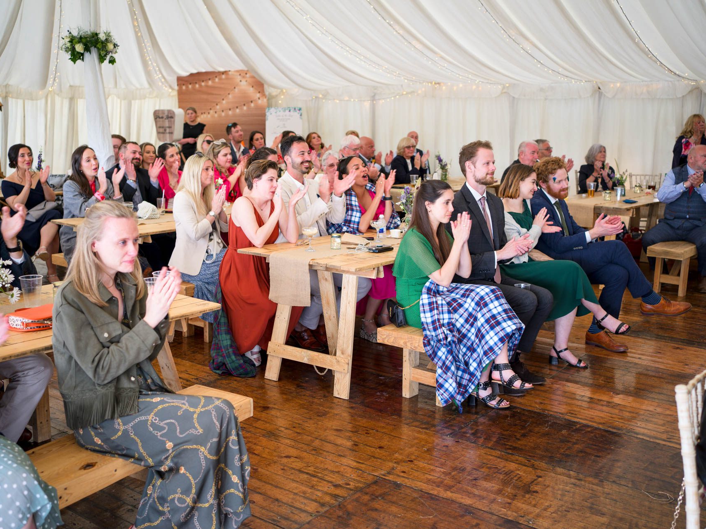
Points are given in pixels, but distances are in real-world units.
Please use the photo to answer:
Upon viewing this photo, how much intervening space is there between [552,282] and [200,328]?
2.66 metres

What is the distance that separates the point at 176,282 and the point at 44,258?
194 inches

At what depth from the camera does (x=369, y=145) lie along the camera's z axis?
9.79 meters

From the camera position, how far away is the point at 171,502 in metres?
2.28

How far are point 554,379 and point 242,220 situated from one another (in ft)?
7.04

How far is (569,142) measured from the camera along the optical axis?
1022cm

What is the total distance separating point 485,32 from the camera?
25.7 feet

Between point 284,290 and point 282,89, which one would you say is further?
point 282,89

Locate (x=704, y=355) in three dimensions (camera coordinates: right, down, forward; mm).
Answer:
(2336, 606, 4630)

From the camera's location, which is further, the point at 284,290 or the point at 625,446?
the point at 284,290

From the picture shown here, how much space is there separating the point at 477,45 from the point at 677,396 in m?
7.28

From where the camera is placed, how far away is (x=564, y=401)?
12.7ft

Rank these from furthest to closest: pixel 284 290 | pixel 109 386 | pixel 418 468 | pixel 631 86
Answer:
pixel 631 86
pixel 284 290
pixel 418 468
pixel 109 386

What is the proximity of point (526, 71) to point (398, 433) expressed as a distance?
7024mm

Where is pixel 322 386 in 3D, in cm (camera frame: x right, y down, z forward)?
(-18, 72, 410)

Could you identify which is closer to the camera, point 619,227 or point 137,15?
point 619,227

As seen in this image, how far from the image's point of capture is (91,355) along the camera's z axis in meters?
2.22

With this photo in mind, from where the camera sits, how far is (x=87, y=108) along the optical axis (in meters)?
6.92

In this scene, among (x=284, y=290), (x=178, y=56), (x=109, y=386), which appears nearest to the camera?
(x=109, y=386)

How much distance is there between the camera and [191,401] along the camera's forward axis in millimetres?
2365

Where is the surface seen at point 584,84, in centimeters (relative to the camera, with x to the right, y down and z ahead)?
(321, -249, 962)

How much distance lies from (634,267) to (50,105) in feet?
38.1

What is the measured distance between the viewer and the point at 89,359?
7.25 ft
